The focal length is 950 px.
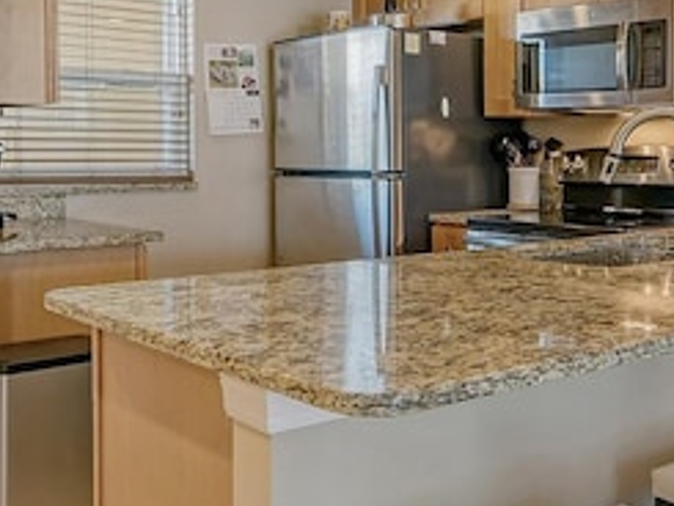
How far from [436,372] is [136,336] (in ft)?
1.63

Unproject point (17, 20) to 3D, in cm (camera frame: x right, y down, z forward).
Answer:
(-103, -75, 301)

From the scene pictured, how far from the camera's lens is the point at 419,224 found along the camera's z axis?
436cm

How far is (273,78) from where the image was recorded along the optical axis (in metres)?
4.87

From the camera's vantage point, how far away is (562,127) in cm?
459

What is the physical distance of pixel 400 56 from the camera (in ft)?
13.8

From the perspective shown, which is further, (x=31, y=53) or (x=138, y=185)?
(x=138, y=185)

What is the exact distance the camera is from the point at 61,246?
118 inches

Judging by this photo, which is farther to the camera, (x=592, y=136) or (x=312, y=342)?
(x=592, y=136)

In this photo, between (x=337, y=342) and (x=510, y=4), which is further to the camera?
(x=510, y=4)

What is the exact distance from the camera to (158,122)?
4567mm

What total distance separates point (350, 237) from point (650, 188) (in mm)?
1361

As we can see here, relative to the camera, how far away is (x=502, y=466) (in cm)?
169

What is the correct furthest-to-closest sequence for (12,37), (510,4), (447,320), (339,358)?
1. (510,4)
2. (12,37)
3. (447,320)
4. (339,358)

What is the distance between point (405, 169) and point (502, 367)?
10.0ft

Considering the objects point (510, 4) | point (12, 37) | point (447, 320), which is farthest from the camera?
point (510, 4)

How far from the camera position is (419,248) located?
14.4ft

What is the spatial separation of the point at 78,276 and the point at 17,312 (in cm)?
21

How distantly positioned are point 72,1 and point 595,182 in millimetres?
2542

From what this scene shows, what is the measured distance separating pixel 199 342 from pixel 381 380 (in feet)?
1.03

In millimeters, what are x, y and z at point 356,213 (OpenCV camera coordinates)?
(91, -192, 4389)

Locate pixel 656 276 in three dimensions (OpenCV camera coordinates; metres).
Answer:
(0.71, 0.05, 2.12)

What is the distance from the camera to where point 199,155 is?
184 inches
